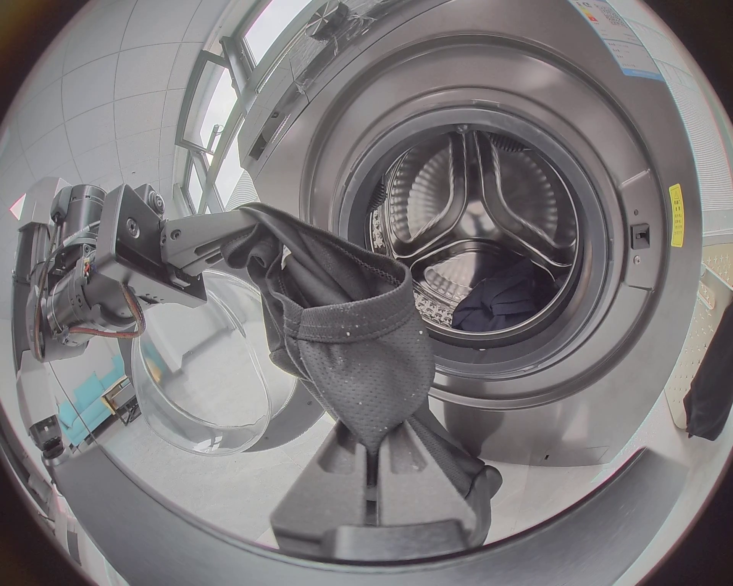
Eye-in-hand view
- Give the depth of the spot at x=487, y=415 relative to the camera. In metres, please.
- Approximately 0.260 m.
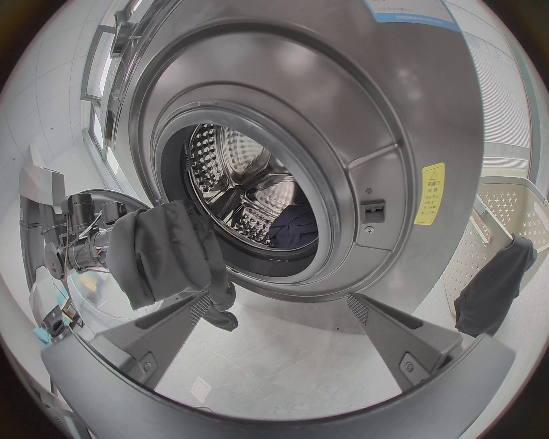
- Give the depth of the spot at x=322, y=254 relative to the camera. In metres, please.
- Approximately 0.175 m.
